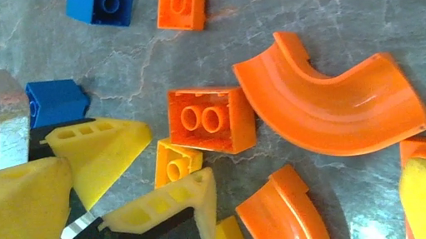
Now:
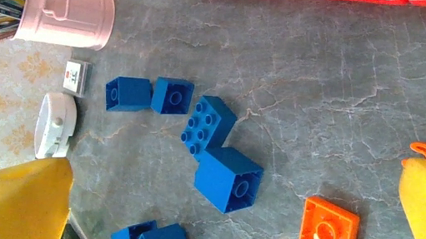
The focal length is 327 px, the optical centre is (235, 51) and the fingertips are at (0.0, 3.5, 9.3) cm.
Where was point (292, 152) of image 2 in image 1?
out of view
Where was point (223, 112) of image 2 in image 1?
out of view
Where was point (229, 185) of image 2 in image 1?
out of view
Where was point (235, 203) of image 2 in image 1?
[105, 18]
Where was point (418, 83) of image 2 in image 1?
out of view
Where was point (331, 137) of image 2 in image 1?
out of view
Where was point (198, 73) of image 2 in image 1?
out of view
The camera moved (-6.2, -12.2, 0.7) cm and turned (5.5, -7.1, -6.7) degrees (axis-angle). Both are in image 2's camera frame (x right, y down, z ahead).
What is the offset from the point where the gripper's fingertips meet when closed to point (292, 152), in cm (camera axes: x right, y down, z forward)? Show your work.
In image 1: out of view, so can't triangulate
Depth: about 23.5 cm
Right of the camera = (x - centre x) * depth / focal length = (292 - 235) * 23.5 / 327 = 4.1 cm
Down from the camera = (y - centre y) * depth / focal length = (152 - 51) * 23.5 / 327 = 7.3 cm
Offset = (right, down, depth) - fingertips = (4.1, 7.3, 23.5) - (0.0, 3.5, 9.3) = (4.1, 3.8, 14.2) cm
Is that point where the fingertips would close? no
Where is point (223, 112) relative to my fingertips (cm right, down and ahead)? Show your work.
In image 1: out of view, so can't triangulate
Depth: about 27.1 cm
Right of the camera = (x - centre x) * depth / focal length = (223 - 235) * 27.1 / 327 = -1.0 cm
Down from the camera = (y - centre y) * depth / focal length = (112 - 51) * 27.1 / 327 = 5.1 cm
Offset = (right, down, depth) - fingertips = (-1.0, 5.1, 27.1) - (0.0, 3.5, 9.3) = (-1.0, 1.6, 17.8) cm
Is that point where the fingertips would close? no
